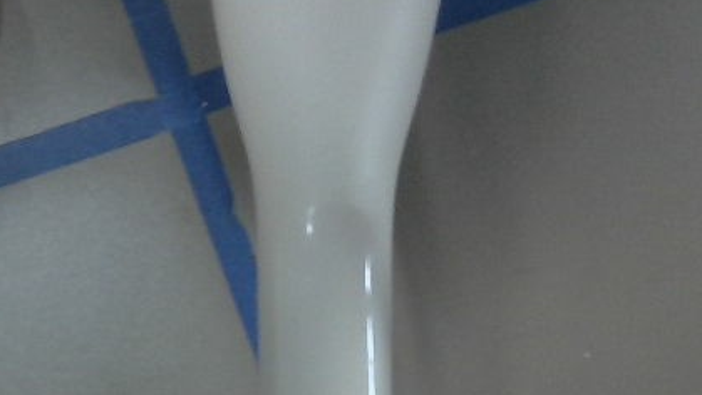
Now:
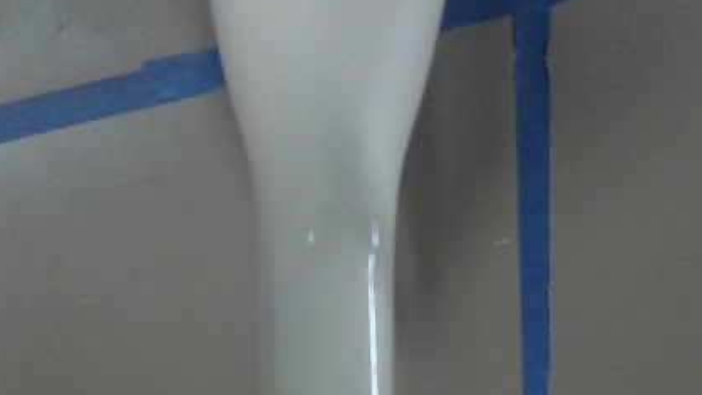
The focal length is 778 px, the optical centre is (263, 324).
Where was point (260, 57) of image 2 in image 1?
moved
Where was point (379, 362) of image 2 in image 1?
moved
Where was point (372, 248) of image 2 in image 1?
moved
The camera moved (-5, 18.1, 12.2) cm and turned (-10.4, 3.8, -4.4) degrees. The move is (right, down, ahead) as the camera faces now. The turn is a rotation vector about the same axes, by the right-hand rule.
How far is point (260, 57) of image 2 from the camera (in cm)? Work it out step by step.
Match in image 1: it moved, so can't triangulate
Depth by eye ≈ 11.5 cm
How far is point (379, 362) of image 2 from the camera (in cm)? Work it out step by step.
Match in image 1: it moved, so can't triangulate
Depth by eye ≈ 12.3 cm
